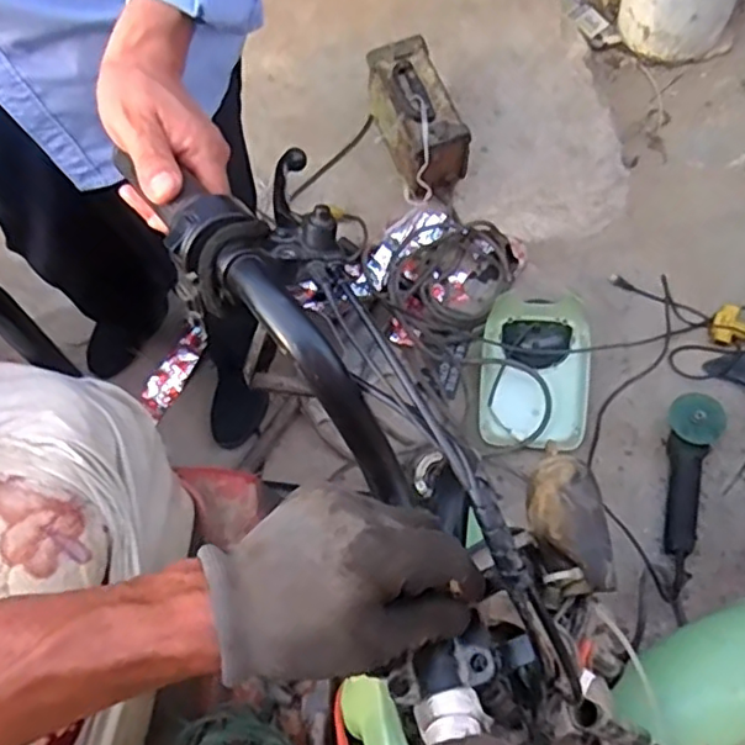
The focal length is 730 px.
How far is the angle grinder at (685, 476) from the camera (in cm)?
137.3
